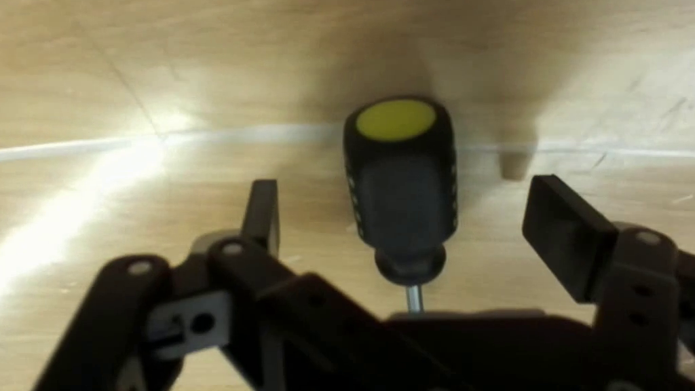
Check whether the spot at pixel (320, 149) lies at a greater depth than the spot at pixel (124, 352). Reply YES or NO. YES.
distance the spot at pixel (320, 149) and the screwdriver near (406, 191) 0.034 m.
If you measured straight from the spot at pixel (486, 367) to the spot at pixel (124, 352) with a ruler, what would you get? 0.060 m.
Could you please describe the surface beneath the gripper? It is a light brown, wood-like surface with a pale line running across it.
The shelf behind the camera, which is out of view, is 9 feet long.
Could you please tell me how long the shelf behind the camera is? 9 feet
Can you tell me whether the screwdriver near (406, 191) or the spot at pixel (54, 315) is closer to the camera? The screwdriver near (406, 191).
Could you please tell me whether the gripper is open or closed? The gripper is open, with its fingers spread apart.
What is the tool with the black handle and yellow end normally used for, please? Turning screws
